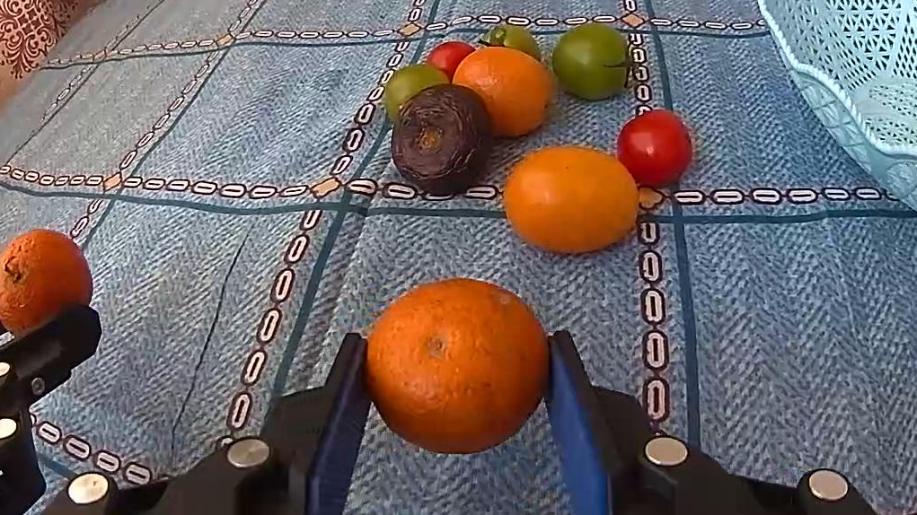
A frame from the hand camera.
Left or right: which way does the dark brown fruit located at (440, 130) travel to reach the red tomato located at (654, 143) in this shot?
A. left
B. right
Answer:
B.
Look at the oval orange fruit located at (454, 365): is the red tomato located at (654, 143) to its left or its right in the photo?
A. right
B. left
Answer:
A.
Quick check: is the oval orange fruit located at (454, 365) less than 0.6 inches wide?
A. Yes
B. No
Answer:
B.
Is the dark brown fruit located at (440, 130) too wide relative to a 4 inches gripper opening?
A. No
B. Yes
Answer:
A.
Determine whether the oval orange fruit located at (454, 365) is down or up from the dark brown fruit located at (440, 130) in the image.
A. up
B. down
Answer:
B.
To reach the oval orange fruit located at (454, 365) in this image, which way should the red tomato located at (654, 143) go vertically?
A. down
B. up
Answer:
A.
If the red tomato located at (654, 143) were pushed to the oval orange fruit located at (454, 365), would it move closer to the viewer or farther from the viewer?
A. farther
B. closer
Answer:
B.
